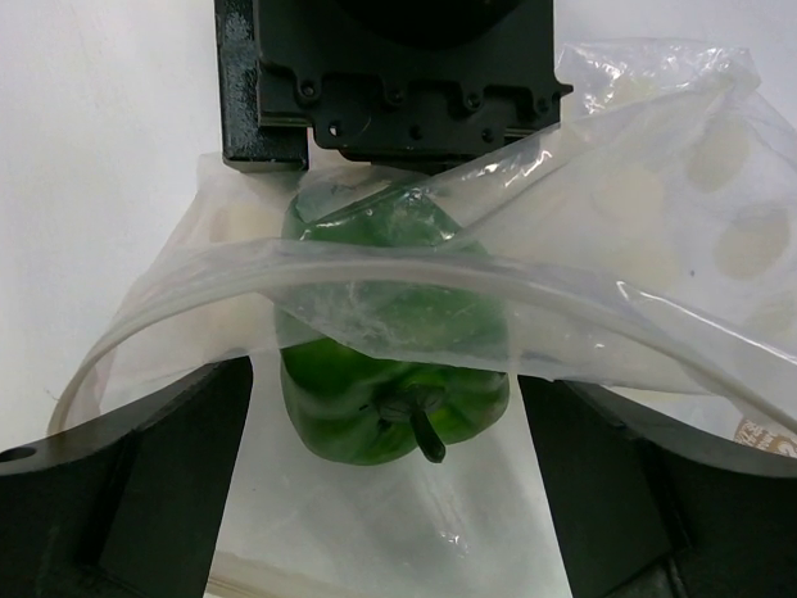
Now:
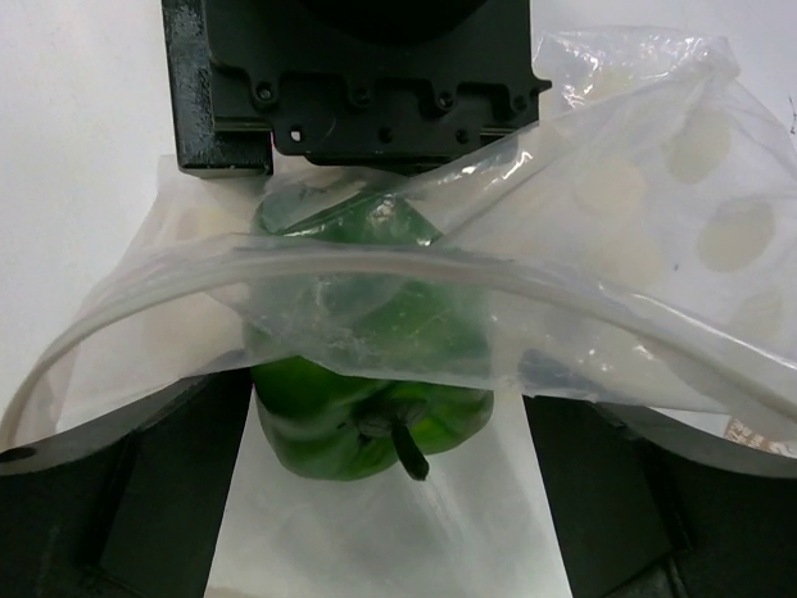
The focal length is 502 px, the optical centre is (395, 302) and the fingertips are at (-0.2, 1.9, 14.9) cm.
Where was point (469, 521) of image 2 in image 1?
[472, 520]
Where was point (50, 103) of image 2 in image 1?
[97, 105]
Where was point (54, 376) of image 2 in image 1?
[99, 365]
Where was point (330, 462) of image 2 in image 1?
[351, 444]
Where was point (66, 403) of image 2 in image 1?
[109, 383]
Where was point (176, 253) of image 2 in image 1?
[221, 255]
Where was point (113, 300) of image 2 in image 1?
[157, 300]
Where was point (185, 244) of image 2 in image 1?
[226, 245]
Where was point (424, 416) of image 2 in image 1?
[441, 404]
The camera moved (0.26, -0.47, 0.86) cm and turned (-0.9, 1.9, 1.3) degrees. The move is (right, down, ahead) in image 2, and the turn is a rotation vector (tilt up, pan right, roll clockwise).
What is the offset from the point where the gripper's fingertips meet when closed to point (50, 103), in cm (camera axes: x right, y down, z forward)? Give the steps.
Match in image 1: (97, 105)
Lens distortion: small, but the shift is too small to rely on once the turn is undone
Depth by eye: about 22.3 cm
Right of the camera: about -15.6 cm
Down from the camera: about -9.0 cm
Offset = (right, down, depth) - fingertips = (-15.6, -9.0, 22.3) - (-0.2, 1.9, 14.9) = (-15.4, -10.9, 7.4) cm
Would the fingertips close on that exact spot? no
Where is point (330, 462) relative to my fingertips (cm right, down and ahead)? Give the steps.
Match in image 1: (351, 444)
Lens distortion: small
Without the rotation = (351, 444) rotated by (0.9, -1.9, -1.3) degrees = (338, 437)
Disparity in y = 437 - 462 = -25 px
Pixels from centre = 437 - 302 = 135 px
Depth = (focal length * move down - pixels from centre * move ahead) / disparity = (502 * (-0.47) - 135 * 0.86) / (-25) = (-235.94 - 116.1) / (-25) = -352.04 / (-25) = 14.1 cm
Right of the camera = (x - centre x) * depth / focal length = (330 - 395) * 14.1 / 502 = -1.8 cm
Down from the camera = (y - centre y) * depth / focal length = (462 - 302) * 14.1 / 502 = 4.5 cm
Offset = (right, down, depth) - fingertips = (-1.8, 4.5, 14.1) - (-0.2, 1.9, 14.9) = (-1.6, 2.6, -0.8) cm
Would the fingertips close on that exact spot? maybe
